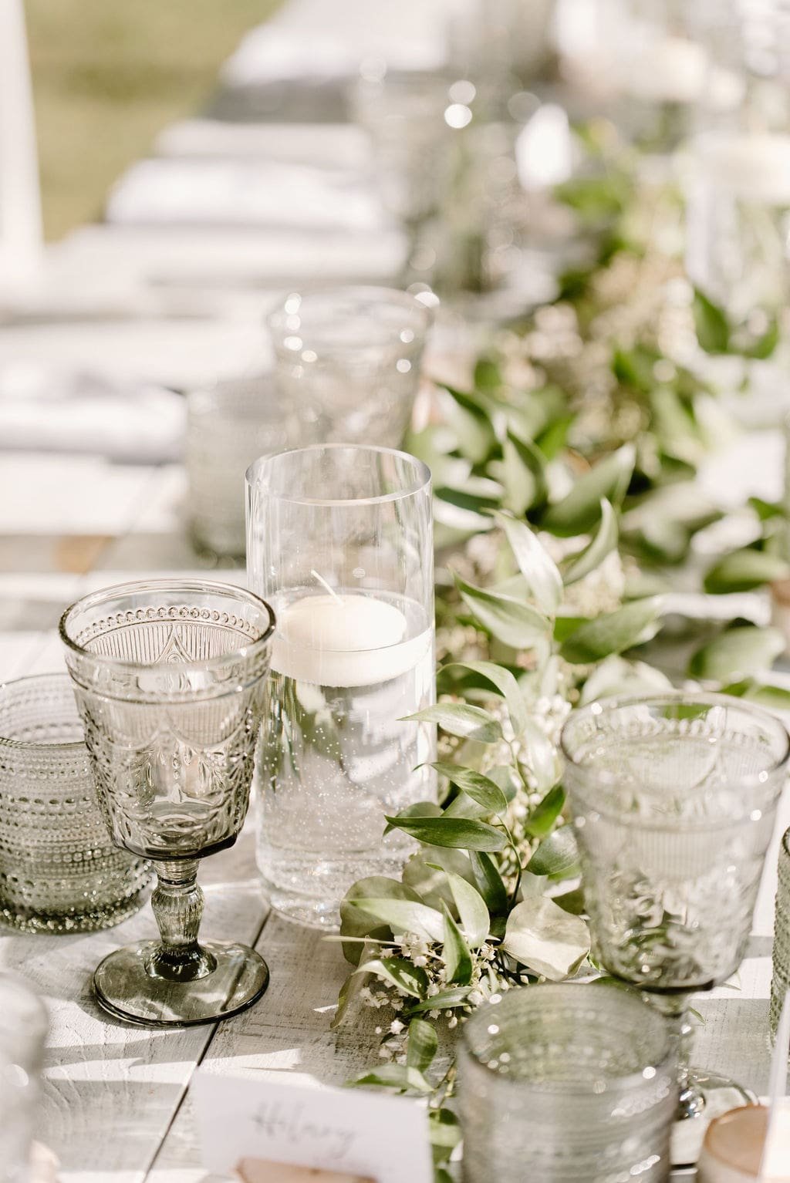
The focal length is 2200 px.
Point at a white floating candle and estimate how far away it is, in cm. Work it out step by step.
Location: (344, 640)
Endpoints: (275, 639), (430, 642)
Apparent size = √((430 − 275)² + (642 − 639)²) = 155 px
True size ≈ 6.4 cm
Depth = focal length × true size ÷ apparent size = 2200 × 6.4 ÷ 155 = 90.8 cm
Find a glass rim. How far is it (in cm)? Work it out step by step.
Location: (174, 588)
Endpoints: (58, 624), (275, 619)
Apparent size = √((275 − 58)² + (624 − 619)²) = 217 px
True size ≈ 8.8 cm
Depth = focal length × true size ÷ apparent size = 2200 × 8.8 ÷ 217 = 89.2 cm
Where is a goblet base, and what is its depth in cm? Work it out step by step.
Location: (179, 997)
Endpoints: (95, 990), (268, 982)
Apparent size = √((268 − 95)² + (990 − 982)²) = 173 px
True size ≈ 7.0 cm
Depth = focal length × true size ÷ apparent size = 2200 × 7.0 ÷ 173 = 89.0 cm
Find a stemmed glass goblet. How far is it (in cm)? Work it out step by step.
Location: (174, 771)
Endpoints: (167, 580), (181, 1023)
Apparent size = √((181 − 167)² + (1023 − 580)²) = 443 px
True size ≈ 17.3 cm
Depth = focal length × true size ÷ apparent size = 2200 × 17.3 ÷ 443 = 85.9 cm
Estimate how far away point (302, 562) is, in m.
0.93
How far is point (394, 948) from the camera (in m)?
0.89
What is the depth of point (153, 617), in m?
0.91
